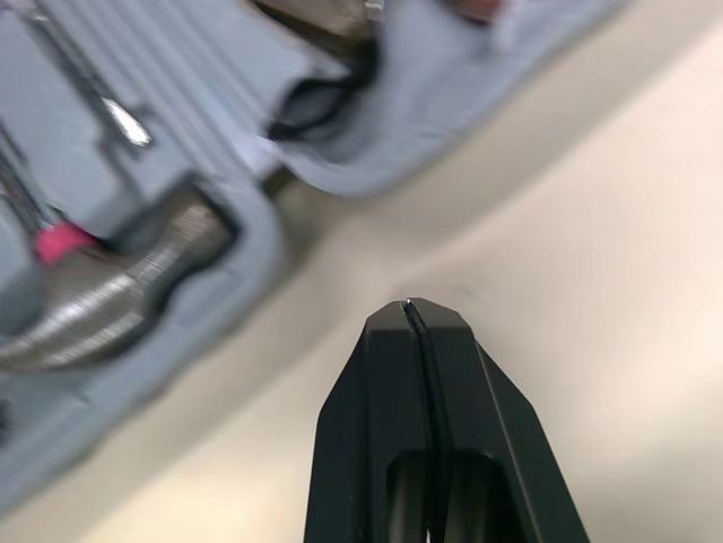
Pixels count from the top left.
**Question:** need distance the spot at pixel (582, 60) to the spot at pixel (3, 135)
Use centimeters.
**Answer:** Straight line: 14.9 centimeters.

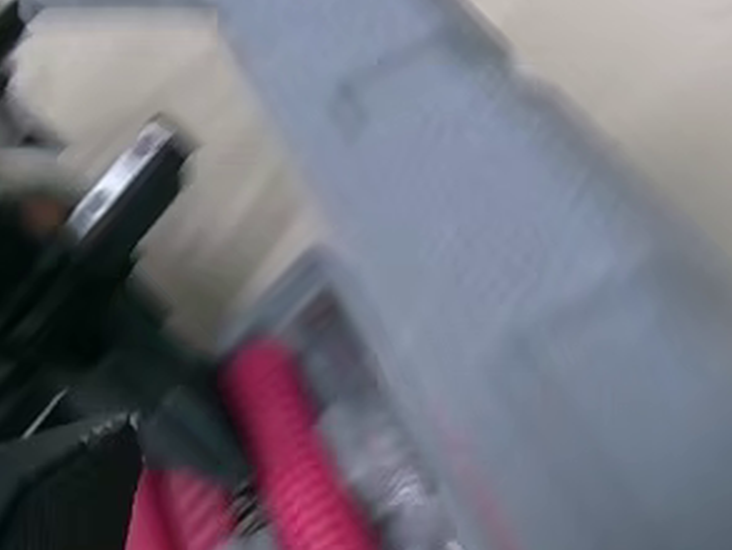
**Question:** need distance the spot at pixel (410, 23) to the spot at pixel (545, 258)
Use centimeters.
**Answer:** Straight line: 3.4 centimeters.

